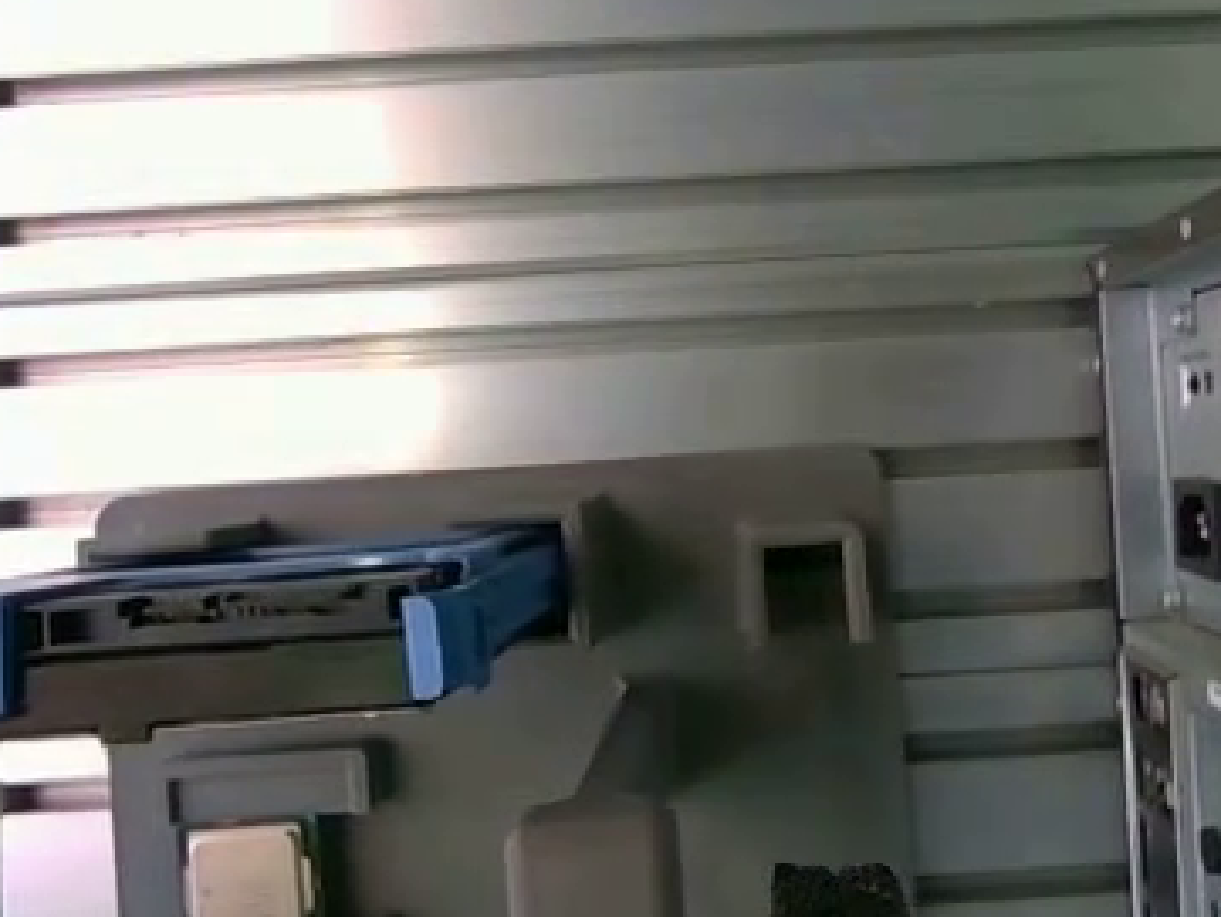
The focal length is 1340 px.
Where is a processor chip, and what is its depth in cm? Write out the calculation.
Location: (245, 874)
Endpoints: (184, 894), (315, 883)
Apparent size = √((315 − 184)² + (894 − 883)²) = 131 px
True size ≈ 3.5 cm
Depth = focal length × true size / apparent size = 1340 × 3.5 / 131 = 35.8 cm
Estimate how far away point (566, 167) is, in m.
0.377
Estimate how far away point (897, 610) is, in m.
0.377
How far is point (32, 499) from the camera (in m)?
0.375
